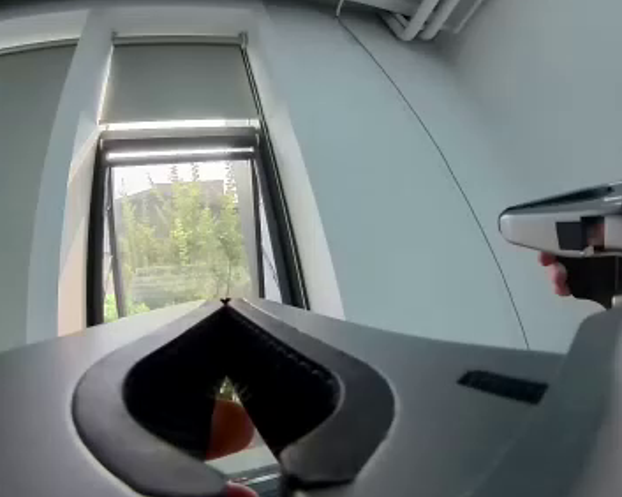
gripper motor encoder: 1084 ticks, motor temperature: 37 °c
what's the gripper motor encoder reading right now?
the gripper motor encoder reads 1084 ticks.

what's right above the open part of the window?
a grey roller blind

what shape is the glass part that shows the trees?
roughly rectangular

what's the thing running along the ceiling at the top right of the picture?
it looks like a few pale pipes.

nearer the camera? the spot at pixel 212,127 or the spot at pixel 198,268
The spot at pixel 212,127

